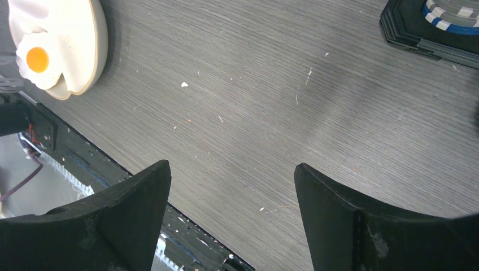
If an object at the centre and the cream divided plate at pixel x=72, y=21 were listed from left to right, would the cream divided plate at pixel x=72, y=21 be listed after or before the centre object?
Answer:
before
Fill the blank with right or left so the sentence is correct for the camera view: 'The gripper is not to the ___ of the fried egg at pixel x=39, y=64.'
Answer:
left
